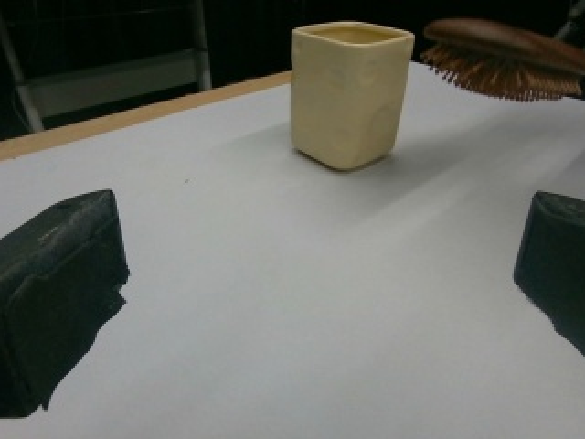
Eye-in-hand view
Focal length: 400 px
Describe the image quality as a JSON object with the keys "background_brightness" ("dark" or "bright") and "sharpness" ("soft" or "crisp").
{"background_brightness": "dark", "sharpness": "soft"}
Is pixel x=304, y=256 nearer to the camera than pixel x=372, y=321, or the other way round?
pixel x=372, y=321
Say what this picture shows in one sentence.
A cream-coloured cup stands on a white surface with a wooden-backed brush to its right, seen between two dark gripper fingers.
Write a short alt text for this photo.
Pale yellow cup and brush before a gripper
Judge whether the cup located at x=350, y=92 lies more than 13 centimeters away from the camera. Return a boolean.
true
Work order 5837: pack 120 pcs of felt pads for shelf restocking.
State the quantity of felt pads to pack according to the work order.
120 pcs
